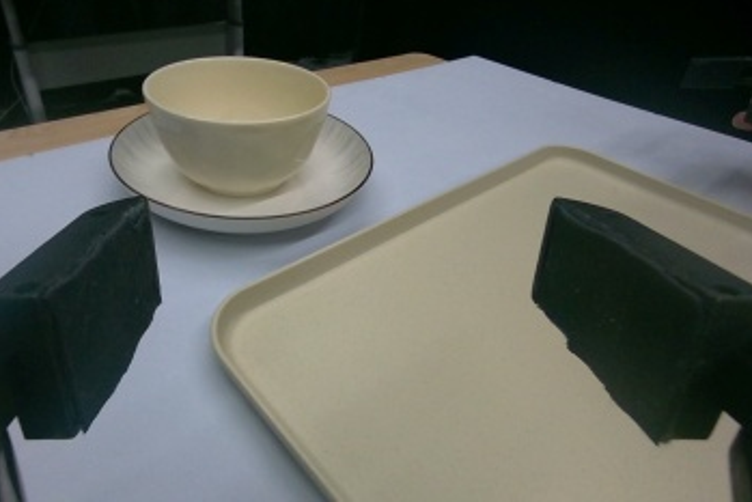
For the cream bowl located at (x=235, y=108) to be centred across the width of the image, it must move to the right.
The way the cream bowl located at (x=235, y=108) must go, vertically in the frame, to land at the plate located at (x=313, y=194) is down.
